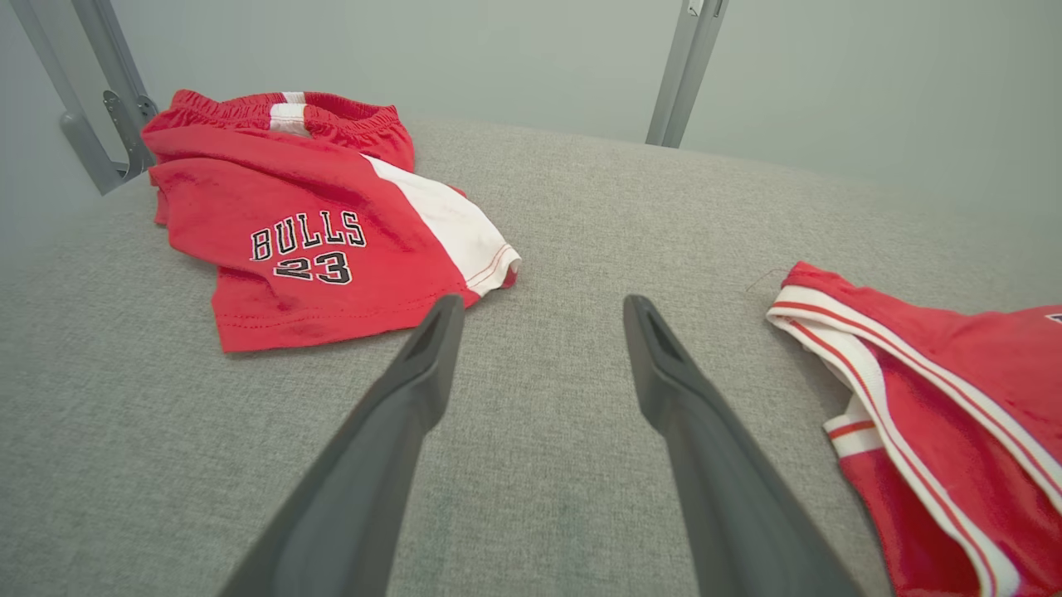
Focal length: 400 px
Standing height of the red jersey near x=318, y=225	3.0 cm
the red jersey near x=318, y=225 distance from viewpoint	23.7 cm
